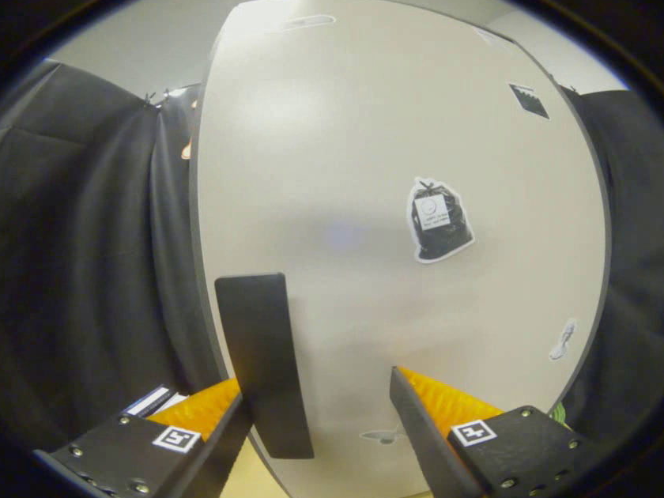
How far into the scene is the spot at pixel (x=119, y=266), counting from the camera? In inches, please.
22.3in.
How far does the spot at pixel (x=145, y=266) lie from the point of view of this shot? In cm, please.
67.8cm.
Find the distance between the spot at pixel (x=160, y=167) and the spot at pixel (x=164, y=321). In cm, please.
61.2cm.
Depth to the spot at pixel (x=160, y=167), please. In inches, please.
28.6in.
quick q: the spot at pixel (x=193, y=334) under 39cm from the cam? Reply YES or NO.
NO.
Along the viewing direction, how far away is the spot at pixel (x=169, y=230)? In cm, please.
72.9cm.
